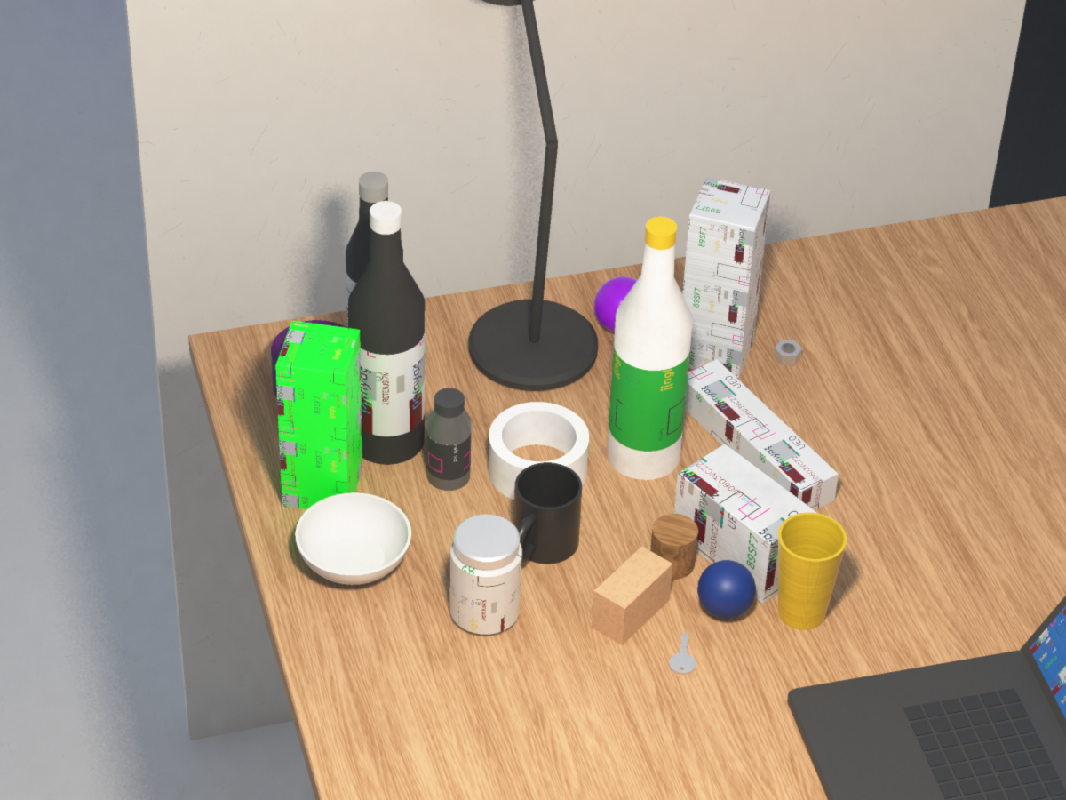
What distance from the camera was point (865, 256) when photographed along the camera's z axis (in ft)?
9.996

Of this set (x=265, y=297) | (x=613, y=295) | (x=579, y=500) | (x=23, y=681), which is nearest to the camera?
(x=579, y=500)

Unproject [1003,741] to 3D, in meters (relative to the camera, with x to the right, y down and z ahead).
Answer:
(0.435, 0.316, 2.508)

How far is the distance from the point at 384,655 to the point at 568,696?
7.13 inches

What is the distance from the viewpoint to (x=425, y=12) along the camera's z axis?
2989 mm

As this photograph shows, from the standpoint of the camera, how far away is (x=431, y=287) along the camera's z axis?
10.692ft

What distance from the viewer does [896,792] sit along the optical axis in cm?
246.1

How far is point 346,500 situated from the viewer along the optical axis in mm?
2688

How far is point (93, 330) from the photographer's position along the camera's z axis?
429.9cm

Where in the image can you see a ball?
[727, 589]

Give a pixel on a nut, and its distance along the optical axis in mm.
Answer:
[787,352], 2921 mm

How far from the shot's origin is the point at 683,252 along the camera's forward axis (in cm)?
333.5

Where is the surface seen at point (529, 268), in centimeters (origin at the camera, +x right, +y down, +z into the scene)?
(-0.5, -16.0, 328.1)

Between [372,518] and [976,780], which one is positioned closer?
[976,780]

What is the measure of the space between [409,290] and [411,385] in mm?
112

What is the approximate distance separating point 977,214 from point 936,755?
0.829 m

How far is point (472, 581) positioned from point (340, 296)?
2.485 feet

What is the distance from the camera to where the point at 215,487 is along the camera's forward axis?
3381mm

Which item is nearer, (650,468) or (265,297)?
(650,468)
